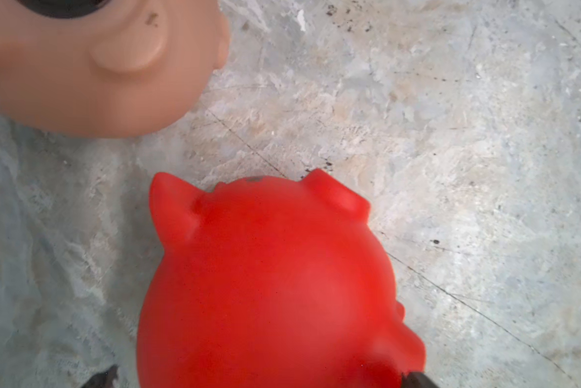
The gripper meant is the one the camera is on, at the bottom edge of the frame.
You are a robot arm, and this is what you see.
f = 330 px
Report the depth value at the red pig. 4.4 inches
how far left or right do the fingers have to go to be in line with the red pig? Right by 0.3 inches
